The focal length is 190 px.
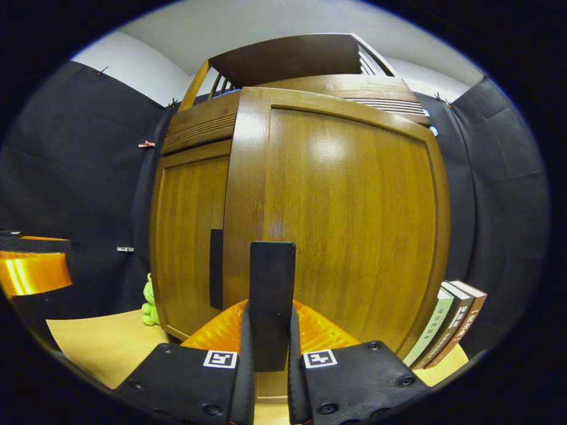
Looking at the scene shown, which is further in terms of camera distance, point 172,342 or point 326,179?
point 172,342

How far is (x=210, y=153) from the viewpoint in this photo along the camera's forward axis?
31.7 cm

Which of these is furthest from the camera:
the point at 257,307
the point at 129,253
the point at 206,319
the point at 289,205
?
the point at 129,253

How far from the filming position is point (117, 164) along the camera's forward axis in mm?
678

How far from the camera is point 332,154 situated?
0.544 ft

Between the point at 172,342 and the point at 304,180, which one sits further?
the point at 172,342

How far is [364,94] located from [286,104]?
193mm

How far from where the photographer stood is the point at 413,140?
0.583 feet

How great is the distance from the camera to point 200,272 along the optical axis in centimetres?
30.3

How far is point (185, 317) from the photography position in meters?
0.31

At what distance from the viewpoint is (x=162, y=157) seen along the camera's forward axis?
36.6 cm

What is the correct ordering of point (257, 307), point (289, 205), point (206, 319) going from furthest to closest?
point (206, 319) → point (289, 205) → point (257, 307)

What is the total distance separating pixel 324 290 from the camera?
157mm

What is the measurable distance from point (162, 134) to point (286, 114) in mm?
1110

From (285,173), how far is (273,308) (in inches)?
4.80

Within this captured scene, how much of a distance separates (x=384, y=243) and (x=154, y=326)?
0.72m

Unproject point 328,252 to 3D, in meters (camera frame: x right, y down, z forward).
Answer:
(0.040, 0.040, 0.160)

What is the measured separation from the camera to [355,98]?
24.7 centimetres

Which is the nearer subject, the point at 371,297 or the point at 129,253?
the point at 371,297

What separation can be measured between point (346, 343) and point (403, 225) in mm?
147

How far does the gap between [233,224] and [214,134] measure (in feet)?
0.86

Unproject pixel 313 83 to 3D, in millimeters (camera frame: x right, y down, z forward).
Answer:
(63, -280, 278)

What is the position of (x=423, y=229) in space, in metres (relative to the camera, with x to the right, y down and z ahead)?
(0.160, 0.020, 0.170)
